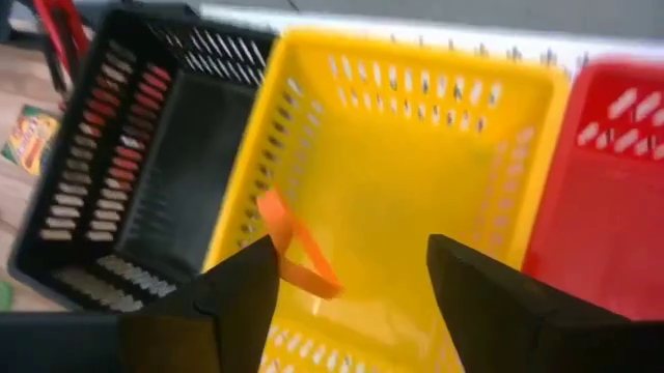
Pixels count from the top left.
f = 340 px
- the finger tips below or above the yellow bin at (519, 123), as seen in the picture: below
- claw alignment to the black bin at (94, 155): 15 centimeters to the left; 1 centimeter up
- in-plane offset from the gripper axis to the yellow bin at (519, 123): 7 centimeters to the right, then 3 centimeters up
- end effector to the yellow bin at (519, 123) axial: 4 centimeters
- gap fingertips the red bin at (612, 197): 13 centimeters
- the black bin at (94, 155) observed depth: 19 centimeters
